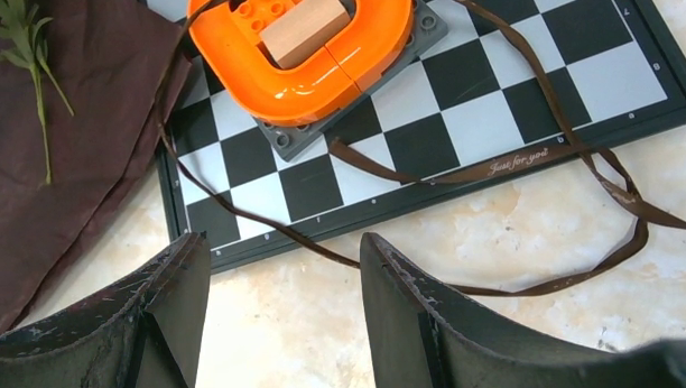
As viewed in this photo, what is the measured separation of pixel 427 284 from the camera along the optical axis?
10.3cm

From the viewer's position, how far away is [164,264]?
10.9 centimetres

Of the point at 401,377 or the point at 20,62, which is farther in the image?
the point at 20,62

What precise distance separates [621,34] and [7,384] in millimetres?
313

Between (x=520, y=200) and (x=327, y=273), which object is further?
(x=327, y=273)

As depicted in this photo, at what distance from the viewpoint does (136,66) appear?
13.69 inches

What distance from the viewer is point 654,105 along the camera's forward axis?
26.4 centimetres

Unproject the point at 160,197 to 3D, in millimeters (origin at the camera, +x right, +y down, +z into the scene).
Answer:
(-137, 3, 353)

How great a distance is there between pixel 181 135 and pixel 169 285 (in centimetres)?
25.7

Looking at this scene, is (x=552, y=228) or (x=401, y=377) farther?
(x=552, y=228)

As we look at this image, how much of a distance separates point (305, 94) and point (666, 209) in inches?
8.05

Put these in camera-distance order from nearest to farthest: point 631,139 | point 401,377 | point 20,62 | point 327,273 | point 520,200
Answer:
point 401,377
point 631,139
point 520,200
point 327,273
point 20,62

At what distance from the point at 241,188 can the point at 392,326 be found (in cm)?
22.6

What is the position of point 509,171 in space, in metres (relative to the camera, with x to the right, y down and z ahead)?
(0.089, -0.013, 0.271)

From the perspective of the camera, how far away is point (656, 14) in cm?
27.1

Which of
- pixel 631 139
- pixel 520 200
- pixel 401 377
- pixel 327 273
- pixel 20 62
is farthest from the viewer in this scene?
pixel 20 62

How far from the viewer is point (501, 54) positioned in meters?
0.29

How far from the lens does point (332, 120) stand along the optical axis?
0.985 ft

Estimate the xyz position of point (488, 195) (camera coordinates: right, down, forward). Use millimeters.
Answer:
(85, 1, 296)

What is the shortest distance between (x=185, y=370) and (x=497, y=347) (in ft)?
0.25

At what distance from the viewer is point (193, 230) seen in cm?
32.0

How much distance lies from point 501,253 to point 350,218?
89 mm

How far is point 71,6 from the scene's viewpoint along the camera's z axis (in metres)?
0.41
